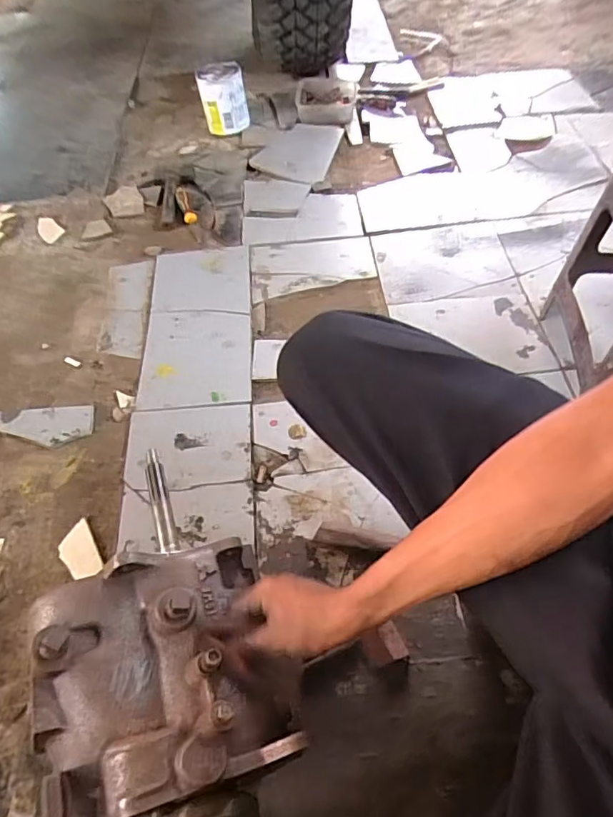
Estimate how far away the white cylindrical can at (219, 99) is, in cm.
132.4
